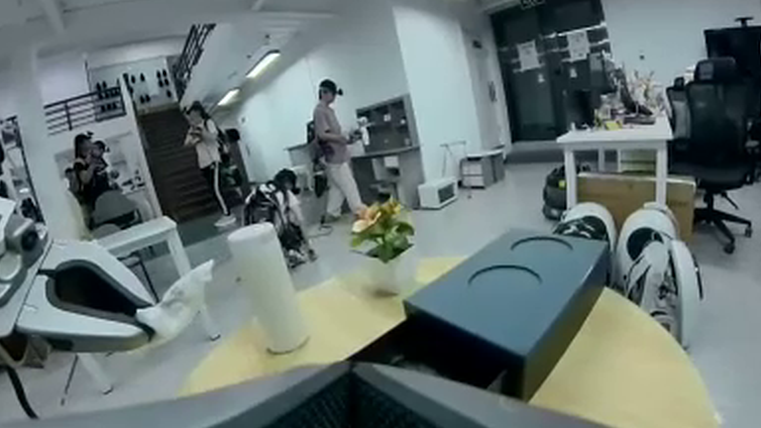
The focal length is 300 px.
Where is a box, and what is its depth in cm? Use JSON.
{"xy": [508, 296], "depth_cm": 28.8}
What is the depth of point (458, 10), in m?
3.854
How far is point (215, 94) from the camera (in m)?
5.208
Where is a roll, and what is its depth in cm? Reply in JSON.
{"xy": [264, 284], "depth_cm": 36.9}
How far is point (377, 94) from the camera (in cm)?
359.8
